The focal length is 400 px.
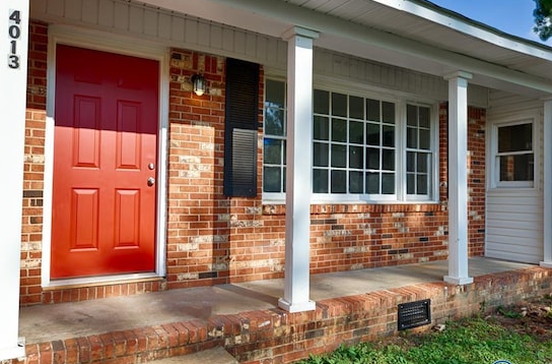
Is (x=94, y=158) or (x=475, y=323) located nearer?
(x=94, y=158)

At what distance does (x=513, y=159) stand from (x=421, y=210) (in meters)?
1.80

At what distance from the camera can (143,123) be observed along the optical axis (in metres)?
3.55

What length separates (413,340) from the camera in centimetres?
352

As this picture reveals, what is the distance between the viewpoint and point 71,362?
7.35 feet

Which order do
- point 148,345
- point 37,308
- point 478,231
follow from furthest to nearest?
1. point 478,231
2. point 37,308
3. point 148,345

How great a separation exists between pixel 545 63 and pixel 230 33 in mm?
3461

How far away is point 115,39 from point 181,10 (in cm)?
87

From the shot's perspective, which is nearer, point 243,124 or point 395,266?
point 243,124

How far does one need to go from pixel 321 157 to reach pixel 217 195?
4.75ft

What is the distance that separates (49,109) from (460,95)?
12.7 feet

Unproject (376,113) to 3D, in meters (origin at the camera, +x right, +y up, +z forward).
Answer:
(1.31, 0.89, 5.16)

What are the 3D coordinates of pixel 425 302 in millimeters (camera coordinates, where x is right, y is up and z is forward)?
(1411, -1135, 3758)

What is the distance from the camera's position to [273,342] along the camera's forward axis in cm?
291

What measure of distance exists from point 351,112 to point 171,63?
2.32 m

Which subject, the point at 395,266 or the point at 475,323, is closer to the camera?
the point at 475,323

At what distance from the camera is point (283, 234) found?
13.9 ft

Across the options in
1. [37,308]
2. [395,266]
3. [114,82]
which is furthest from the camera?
[395,266]

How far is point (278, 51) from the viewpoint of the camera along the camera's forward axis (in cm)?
416

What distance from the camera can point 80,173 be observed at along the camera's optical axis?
3.29 m

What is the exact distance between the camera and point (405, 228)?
17.0ft

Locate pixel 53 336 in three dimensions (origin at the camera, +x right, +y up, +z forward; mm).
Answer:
(-1352, -932, 2374)

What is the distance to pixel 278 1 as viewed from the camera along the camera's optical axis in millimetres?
2959
